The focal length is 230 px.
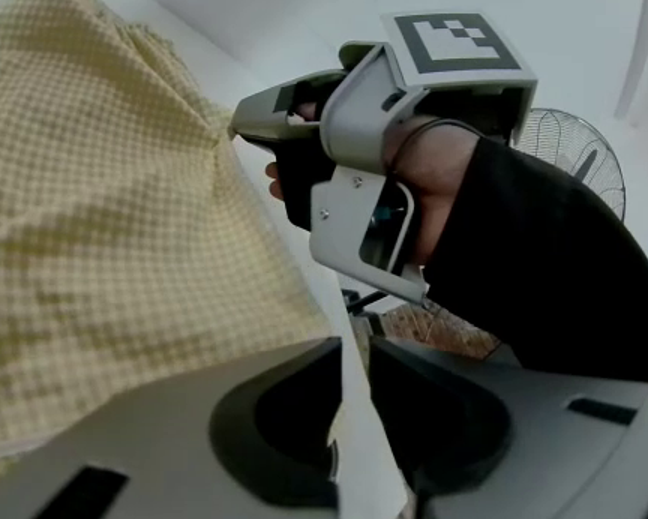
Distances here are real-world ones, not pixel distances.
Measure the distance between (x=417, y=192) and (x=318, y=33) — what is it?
0.410 meters

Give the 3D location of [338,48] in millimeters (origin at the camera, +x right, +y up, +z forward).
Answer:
(14, 391, 317)

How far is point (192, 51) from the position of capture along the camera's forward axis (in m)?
0.222

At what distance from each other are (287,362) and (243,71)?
0.450m

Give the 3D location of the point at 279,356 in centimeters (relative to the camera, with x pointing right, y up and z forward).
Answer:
(-1.4, -3.1, 7.1)

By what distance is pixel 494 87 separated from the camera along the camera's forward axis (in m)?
0.077

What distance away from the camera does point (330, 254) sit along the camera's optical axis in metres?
0.120

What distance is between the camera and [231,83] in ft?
0.888

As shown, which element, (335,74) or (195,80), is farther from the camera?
(195,80)

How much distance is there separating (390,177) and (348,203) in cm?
2.6

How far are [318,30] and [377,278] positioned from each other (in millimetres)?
445

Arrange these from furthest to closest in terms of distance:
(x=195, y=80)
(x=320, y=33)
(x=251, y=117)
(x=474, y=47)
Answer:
(x=320, y=33) → (x=195, y=80) → (x=251, y=117) → (x=474, y=47)

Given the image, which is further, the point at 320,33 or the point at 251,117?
the point at 320,33

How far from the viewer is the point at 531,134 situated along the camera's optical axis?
34.9 centimetres

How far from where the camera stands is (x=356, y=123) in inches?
3.74

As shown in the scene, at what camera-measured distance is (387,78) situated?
0.293ft

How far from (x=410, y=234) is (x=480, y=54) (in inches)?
4.26

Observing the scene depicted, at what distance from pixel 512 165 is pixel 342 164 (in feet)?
0.287

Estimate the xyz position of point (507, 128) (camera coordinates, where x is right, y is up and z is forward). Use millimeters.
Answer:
(112, 80, 97)

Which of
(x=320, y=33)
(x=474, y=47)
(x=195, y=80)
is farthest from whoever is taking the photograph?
(x=320, y=33)

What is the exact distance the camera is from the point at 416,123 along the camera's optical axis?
95 millimetres

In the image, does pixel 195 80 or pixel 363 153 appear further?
pixel 195 80

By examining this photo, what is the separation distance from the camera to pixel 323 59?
13.03 inches
